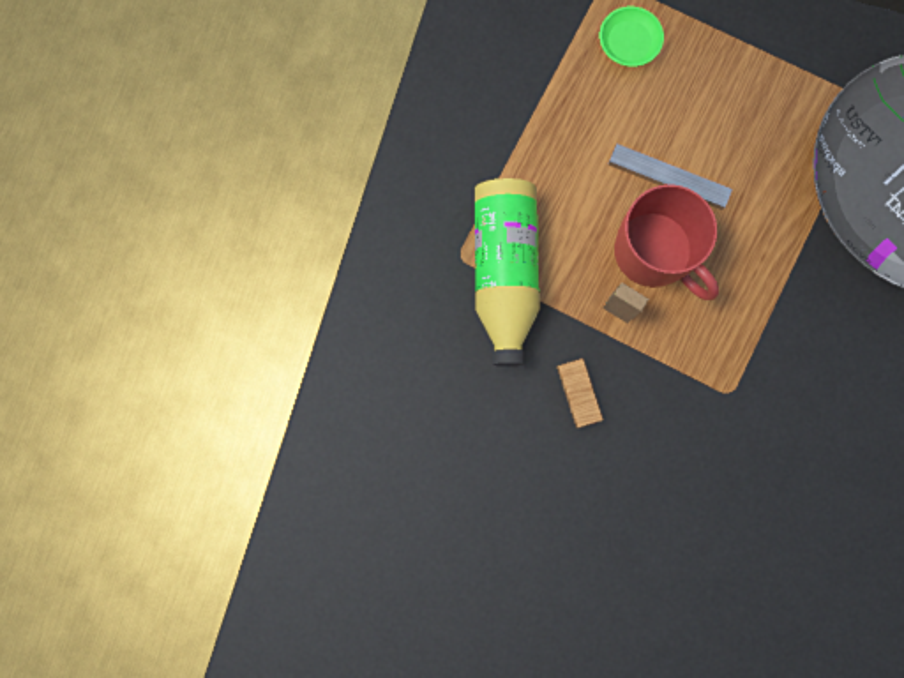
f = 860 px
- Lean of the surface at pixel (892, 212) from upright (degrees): 90
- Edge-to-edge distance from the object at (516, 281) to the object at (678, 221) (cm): 8
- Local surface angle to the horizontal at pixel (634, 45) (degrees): 0
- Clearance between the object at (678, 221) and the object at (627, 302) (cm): 2
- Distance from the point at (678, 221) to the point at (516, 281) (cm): 19
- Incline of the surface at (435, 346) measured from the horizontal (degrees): 0
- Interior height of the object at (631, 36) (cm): 1
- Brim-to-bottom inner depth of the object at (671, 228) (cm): 7
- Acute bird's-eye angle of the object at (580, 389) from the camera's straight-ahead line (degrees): 14
